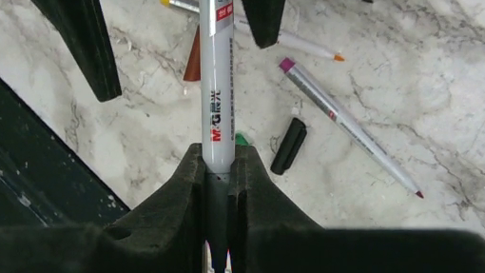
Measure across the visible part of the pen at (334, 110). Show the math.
True size ≈ 13.4 cm
Edges: (282, 60), (422, 194)
Size in the image = √((422 − 282)² + (194 − 60)²) = 194 px
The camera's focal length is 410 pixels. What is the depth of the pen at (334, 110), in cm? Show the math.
Distance = focal length × true size ÷ size in the image = 410 × 13.4 ÷ 194 = 28.3 cm
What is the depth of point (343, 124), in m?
0.28
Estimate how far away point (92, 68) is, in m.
0.12
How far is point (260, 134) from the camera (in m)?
0.30
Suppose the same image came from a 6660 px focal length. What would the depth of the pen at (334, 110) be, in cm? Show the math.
Distance = focal length × true size ÷ size in the image = 6660 × 13.4 ÷ 194 = 460.0 cm
